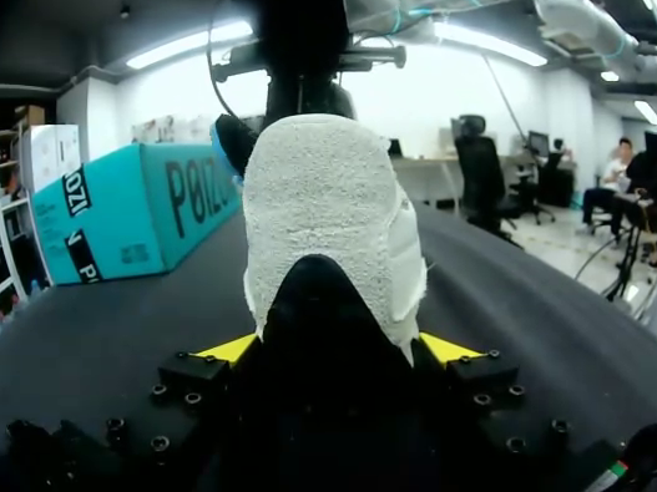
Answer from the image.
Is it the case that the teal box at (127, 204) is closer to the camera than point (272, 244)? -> No
